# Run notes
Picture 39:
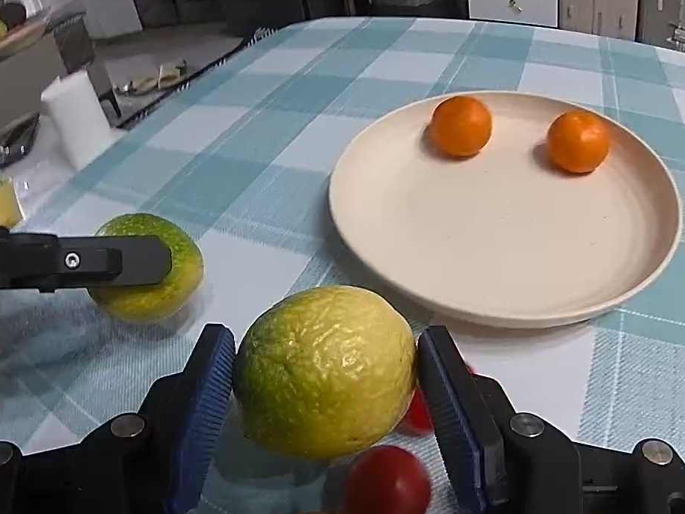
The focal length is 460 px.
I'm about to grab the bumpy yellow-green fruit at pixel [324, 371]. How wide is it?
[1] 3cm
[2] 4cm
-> 2
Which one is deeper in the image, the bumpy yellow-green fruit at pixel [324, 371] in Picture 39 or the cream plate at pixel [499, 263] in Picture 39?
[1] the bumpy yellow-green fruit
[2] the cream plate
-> 2
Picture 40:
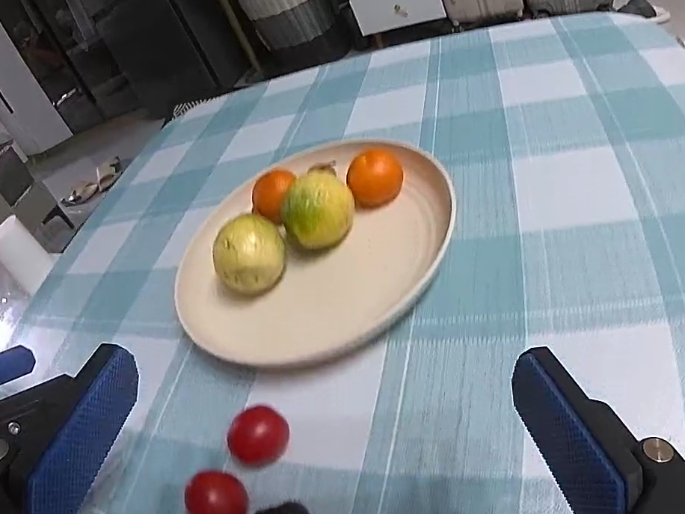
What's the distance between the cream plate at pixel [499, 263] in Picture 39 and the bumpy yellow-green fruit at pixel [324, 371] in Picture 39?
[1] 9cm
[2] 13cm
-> 2
